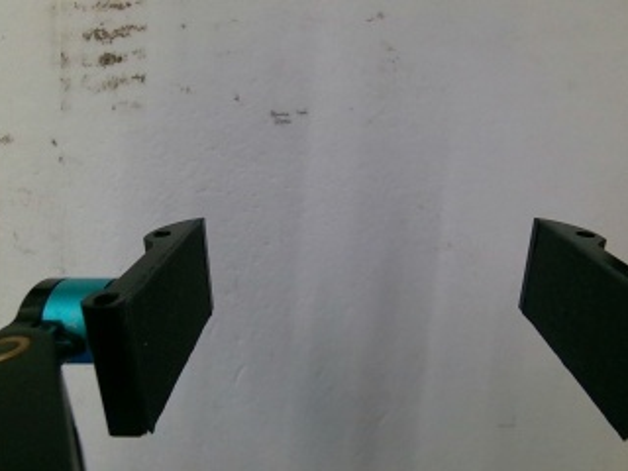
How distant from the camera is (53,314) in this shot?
0.261 ft

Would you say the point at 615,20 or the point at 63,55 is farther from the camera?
the point at 63,55

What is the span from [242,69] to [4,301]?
0.15 meters

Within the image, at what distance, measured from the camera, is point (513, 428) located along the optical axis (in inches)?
7.16

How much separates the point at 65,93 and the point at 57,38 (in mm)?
25

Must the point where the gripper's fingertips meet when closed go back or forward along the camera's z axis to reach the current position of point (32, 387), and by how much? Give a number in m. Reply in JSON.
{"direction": "back", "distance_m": 0.053}

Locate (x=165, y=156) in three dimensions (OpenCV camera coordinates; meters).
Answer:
(-0.065, -0.035, 0.191)

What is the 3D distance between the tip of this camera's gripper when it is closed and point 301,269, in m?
0.08

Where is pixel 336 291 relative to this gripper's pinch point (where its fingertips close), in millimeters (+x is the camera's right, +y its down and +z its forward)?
(-4, 17, 73)

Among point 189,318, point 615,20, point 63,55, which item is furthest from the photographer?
point 63,55

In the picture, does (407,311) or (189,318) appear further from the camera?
(407,311)

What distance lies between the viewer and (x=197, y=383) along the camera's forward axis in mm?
193

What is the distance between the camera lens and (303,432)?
0.622 feet

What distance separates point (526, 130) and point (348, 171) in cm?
7.8

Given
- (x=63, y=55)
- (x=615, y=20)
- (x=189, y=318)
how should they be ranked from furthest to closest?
(x=63, y=55) → (x=615, y=20) → (x=189, y=318)

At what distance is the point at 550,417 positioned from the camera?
180 millimetres

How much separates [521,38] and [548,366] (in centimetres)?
14.1

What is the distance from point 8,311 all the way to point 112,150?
89 mm

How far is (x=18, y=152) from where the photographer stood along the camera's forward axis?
197 mm

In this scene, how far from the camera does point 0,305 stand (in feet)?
0.66

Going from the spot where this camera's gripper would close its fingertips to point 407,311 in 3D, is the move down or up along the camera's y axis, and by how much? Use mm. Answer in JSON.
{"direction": "down", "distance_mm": 25}

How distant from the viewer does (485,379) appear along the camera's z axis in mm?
182

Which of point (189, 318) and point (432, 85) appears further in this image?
point (432, 85)

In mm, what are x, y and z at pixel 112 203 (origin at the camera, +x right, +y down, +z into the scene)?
(-90, -15, 194)

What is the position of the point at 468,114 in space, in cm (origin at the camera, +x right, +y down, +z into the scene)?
(6.6, -5.2, 17.9)

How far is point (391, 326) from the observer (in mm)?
185

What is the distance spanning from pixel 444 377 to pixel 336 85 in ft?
0.45
